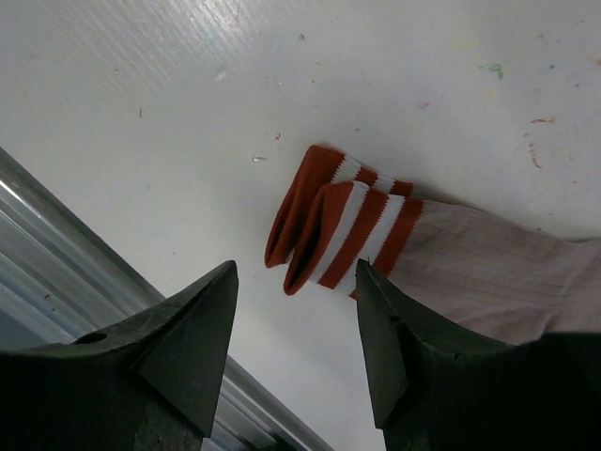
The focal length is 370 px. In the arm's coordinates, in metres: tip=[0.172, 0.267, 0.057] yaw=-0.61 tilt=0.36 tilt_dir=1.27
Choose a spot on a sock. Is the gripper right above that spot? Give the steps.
Sock: pixel (508, 282)
Spot straight below the gripper: (305, 228)
Offset right in the picture: about 0.108 m
Offset up in the picture: about -0.037 m
Picture right, in the arm's axes = (cos(yaw), sin(yaw)) = (cos(-0.61), sin(-0.61)) = (0.820, -0.573)
Picture up, in the arm's axes = (-sin(yaw), cos(yaw)) = (0.573, 0.820)
Move = offset right * picture right + offset up * picture up = 0.108 * (0.820, -0.573) + (-0.037) * (0.573, 0.820) = (0.067, -0.092) m
New position = tip + move = (0.172, 0.267) + (0.067, -0.092) = (0.239, 0.175) m
Distance to move = sqrt(0.067^2 + (-0.092)^2) = 0.114 m
Lined up (within 0.02 m)? 0.114 >= 0.02, so no
